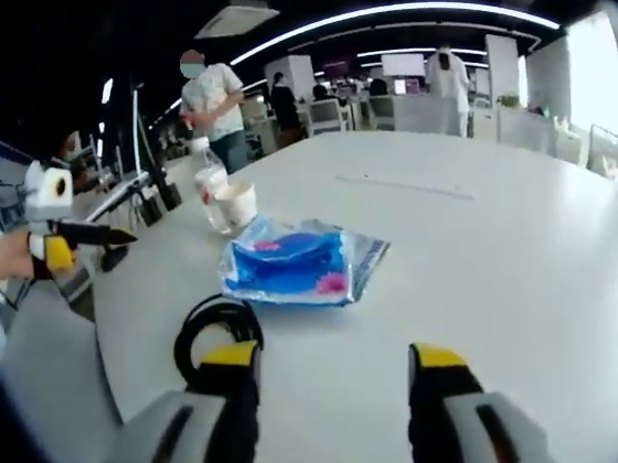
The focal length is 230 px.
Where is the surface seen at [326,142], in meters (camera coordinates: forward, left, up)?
(0.888, -0.064, 0.361)

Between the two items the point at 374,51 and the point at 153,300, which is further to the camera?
the point at 374,51

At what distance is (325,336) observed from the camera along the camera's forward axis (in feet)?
0.634

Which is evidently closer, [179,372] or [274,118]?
[179,372]

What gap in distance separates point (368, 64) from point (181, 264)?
5621 millimetres

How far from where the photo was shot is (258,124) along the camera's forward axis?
398.8 centimetres

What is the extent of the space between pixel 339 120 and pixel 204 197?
264.7cm

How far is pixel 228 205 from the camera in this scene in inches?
12.84

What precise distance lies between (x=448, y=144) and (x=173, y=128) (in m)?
5.814

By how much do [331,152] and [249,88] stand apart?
5479mm

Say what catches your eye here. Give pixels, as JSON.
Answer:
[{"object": "cable", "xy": [214, 324]}]

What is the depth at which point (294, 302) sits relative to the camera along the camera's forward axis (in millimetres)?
200

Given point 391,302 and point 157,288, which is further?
point 157,288

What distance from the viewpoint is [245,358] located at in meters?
0.087

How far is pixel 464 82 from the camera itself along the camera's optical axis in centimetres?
157.2

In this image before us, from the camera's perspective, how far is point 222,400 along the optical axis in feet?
0.198

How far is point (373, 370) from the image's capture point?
154mm

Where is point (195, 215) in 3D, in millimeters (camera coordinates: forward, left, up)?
(529, 283, 43)
